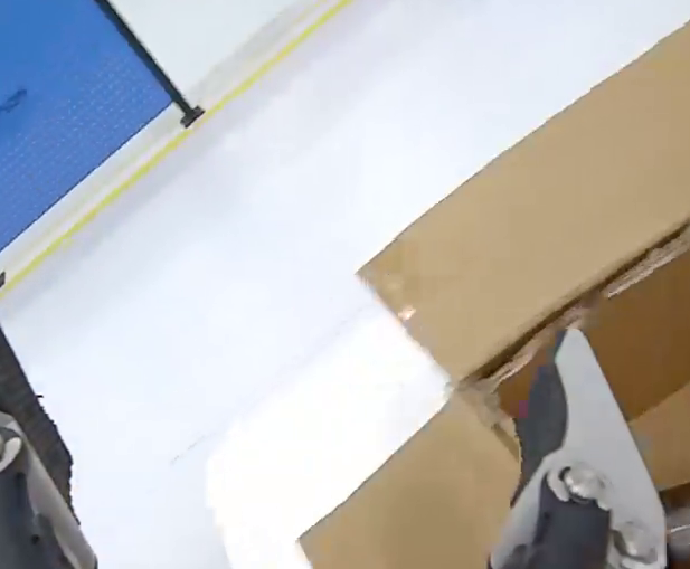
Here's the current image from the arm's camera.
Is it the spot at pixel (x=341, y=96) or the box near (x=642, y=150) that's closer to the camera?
box near (x=642, y=150)
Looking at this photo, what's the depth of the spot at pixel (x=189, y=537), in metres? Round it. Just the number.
1.2
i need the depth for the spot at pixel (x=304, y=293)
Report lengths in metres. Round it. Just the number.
1.6
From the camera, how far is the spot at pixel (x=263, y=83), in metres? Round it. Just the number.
2.6
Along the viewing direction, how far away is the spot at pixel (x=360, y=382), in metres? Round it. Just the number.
0.5
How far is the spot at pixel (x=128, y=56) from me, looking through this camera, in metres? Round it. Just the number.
2.5
